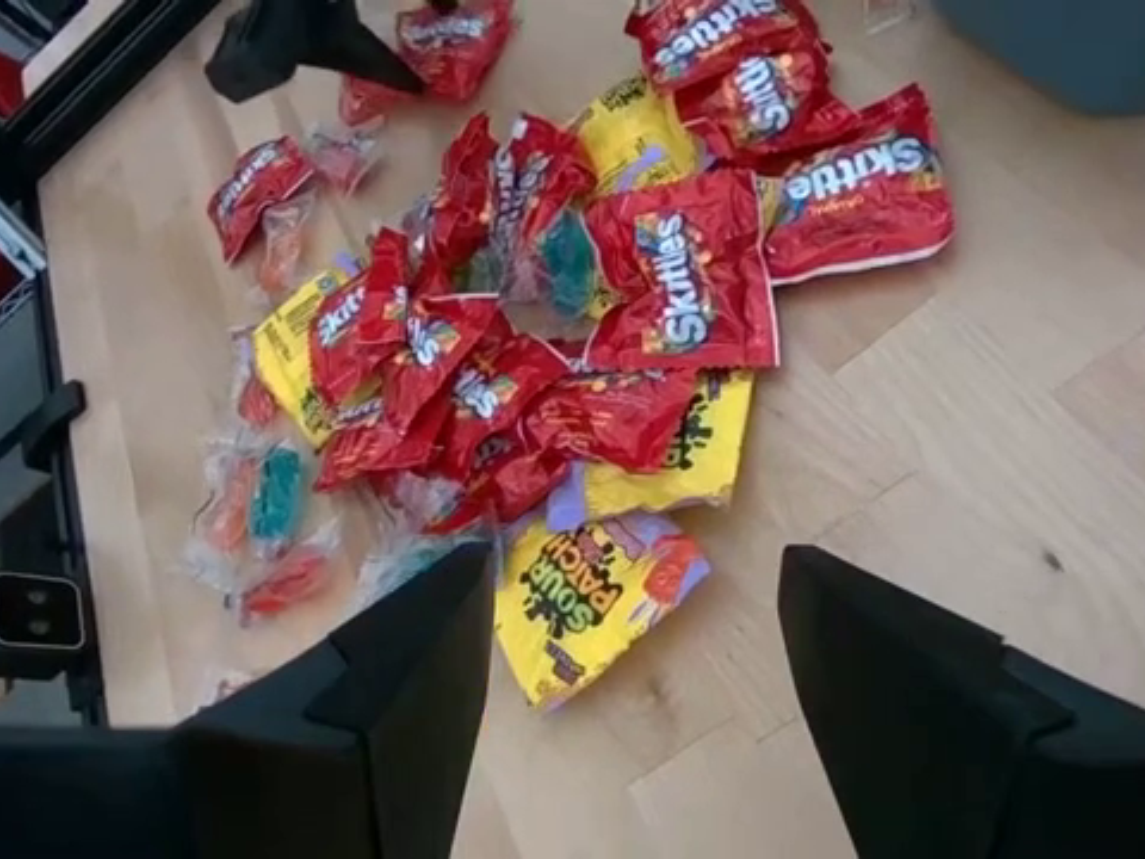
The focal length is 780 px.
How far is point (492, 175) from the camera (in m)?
0.35
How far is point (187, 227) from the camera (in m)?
0.51
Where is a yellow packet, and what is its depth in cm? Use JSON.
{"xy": [599, 581], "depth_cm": 27.7}
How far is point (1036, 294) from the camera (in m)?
0.26
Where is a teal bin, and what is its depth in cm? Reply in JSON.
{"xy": [1115, 56], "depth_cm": 23.4}
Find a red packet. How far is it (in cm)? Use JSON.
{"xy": [864, 211], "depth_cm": 28.4}
